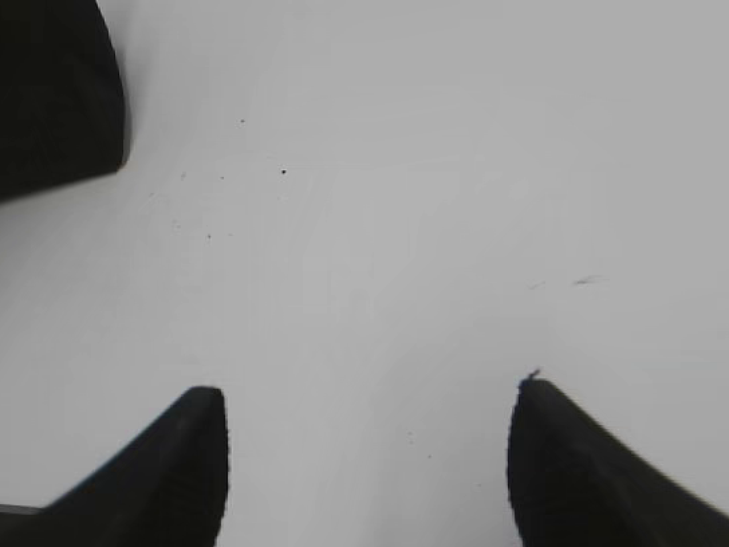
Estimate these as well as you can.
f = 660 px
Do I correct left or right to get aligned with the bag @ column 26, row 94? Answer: Easy: left.
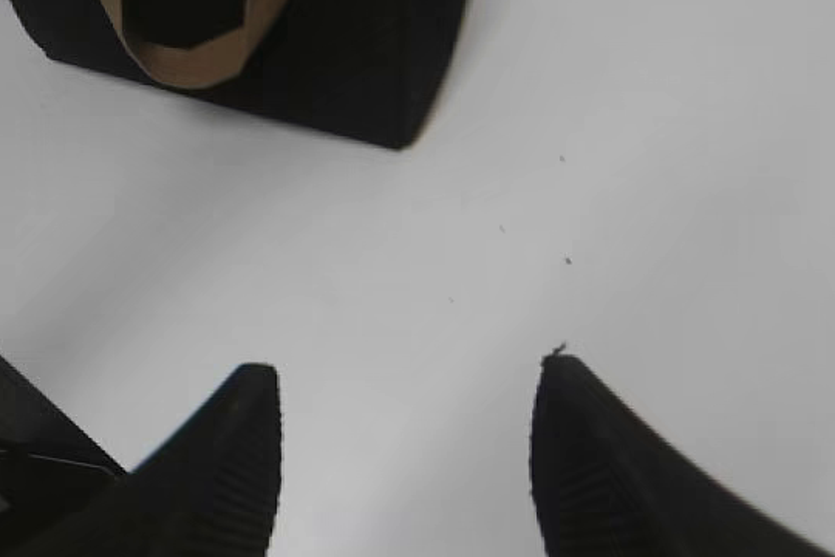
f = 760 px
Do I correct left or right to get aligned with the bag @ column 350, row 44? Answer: Easy: left.
